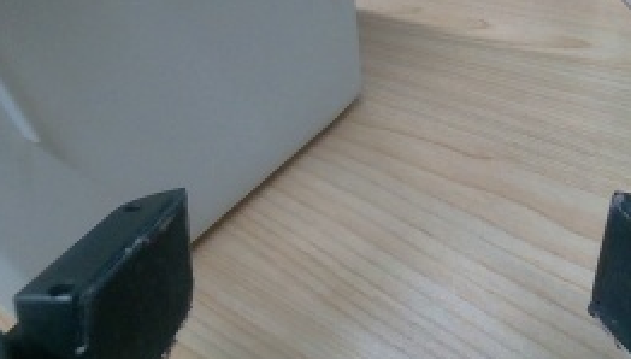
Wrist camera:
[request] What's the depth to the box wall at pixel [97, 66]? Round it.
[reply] 13 centimeters
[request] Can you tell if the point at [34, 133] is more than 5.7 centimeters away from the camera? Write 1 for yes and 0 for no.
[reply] 1
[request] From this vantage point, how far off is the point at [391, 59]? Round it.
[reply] 26 centimeters
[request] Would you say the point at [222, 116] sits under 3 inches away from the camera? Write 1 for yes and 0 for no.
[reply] 0
